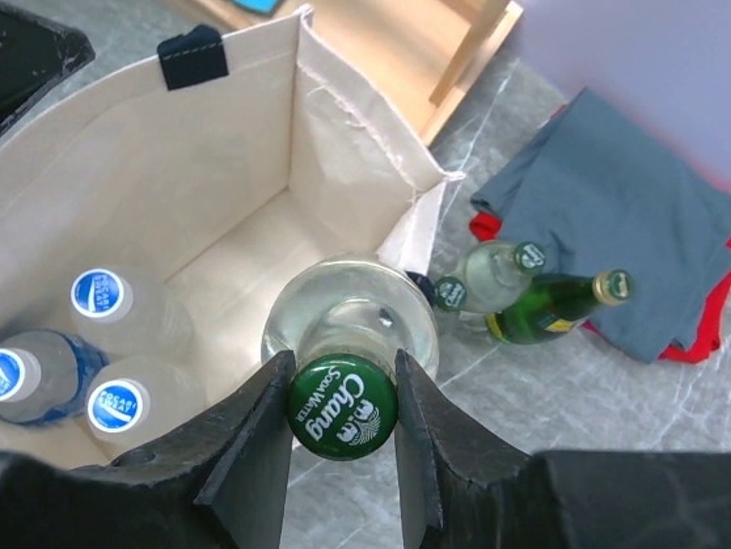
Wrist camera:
[request] If this photo were turned upside down, would the Chang bottle @ (557, 302) show up to the left or right of the blue-and-white cap @ (118, 408)?
(A) left
(B) right
[reply] (A) left
[request] To widen the gap between the Chang bottle @ (557, 302) and the blue-and-white cap @ (118, 408) by moving only the Chang bottle @ (557, 302), should it be shoved left or right in the image?
(A) right
(B) left
[reply] (A) right
[request] If the gripper traveled in a straight line from the camera to each object, which trip would be shorter, the Chang bottle @ (557, 302) or the green cap @ (350, 414)?
(A) the green cap
(B) the Chang bottle
[reply] (A) the green cap
